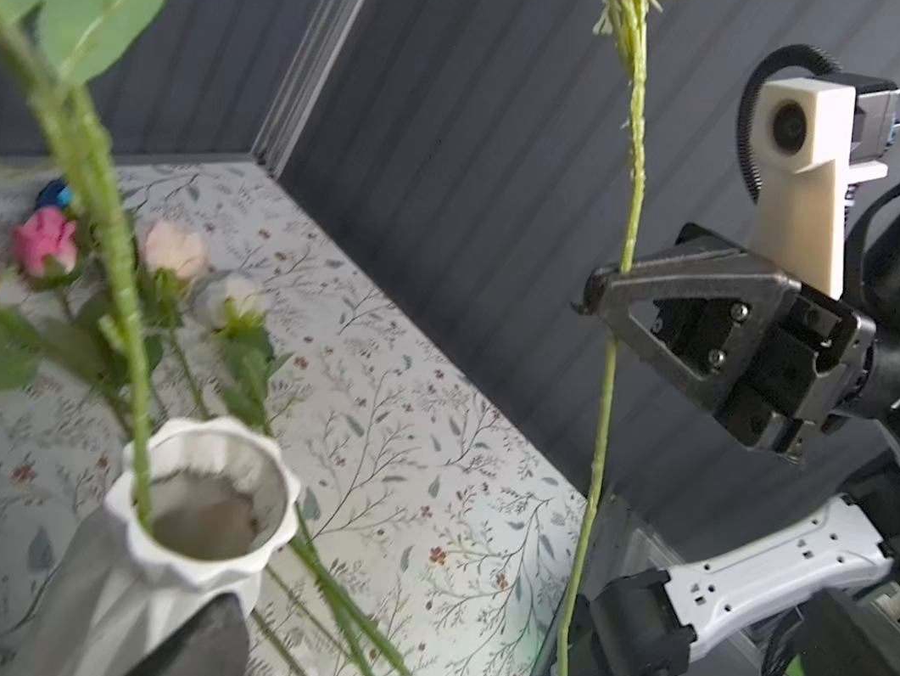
### First claim: the leaf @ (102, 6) is nearer the camera than the white vase. Second claim: the white vase is nearer the camera than the leaf. Which is true, the first claim or the second claim?
the first claim

### Where should a robot be, right or left of the leaf, to push it away from the side edge of the picture it's nearest?
left

### If the image were displayed upside down on a monitor, which of the white vase or the leaf would a viewer see further down the screen?
the leaf

### Which half of a non-mirrored copy of this photo contains the leaf, left or right?
left

